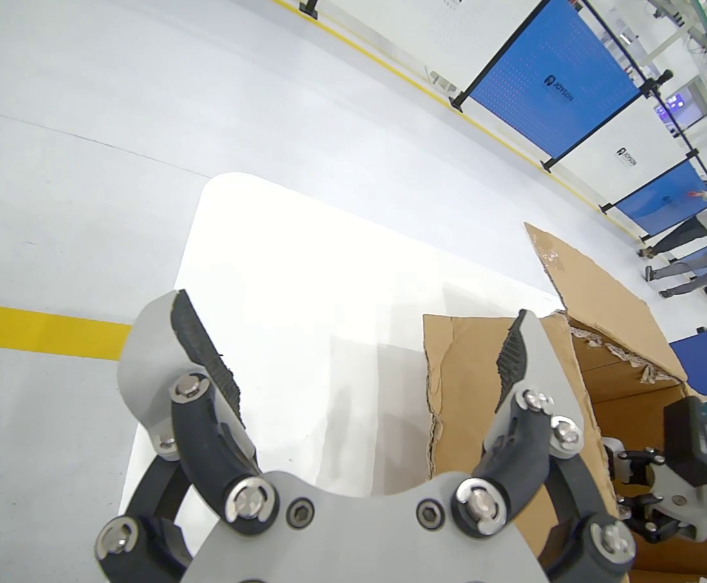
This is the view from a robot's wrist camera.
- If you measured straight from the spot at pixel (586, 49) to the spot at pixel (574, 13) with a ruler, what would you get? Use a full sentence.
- A straight line from the spot at pixel (586, 49) to the spot at pixel (574, 13) would be 33 centimeters long.
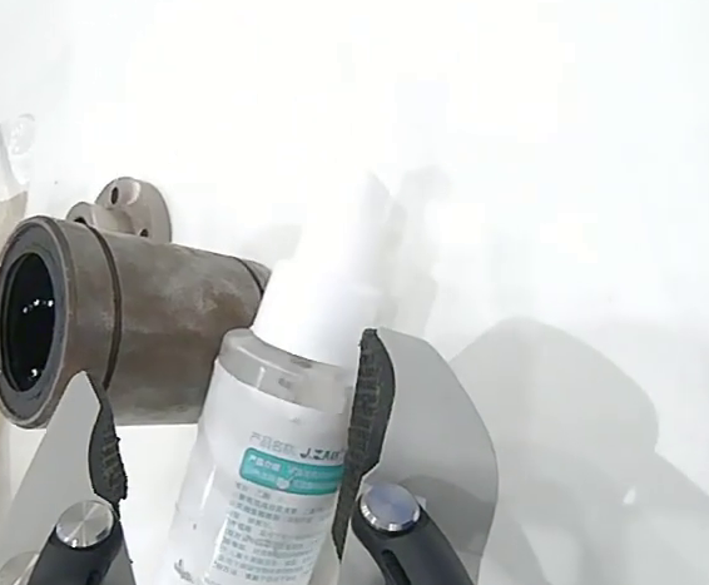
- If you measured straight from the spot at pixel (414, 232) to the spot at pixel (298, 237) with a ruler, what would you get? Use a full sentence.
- A straight line from the spot at pixel (414, 232) to the spot at pixel (298, 237) would be 4 centimeters long.
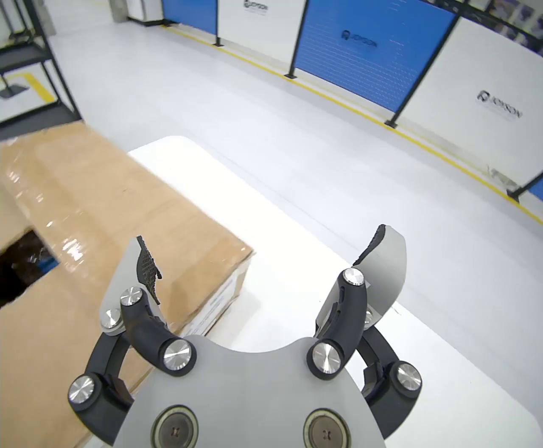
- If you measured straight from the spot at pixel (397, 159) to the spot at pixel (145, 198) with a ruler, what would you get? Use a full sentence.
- A straight line from the spot at pixel (397, 159) to the spot at pixel (145, 198) would be 220 centimeters long.
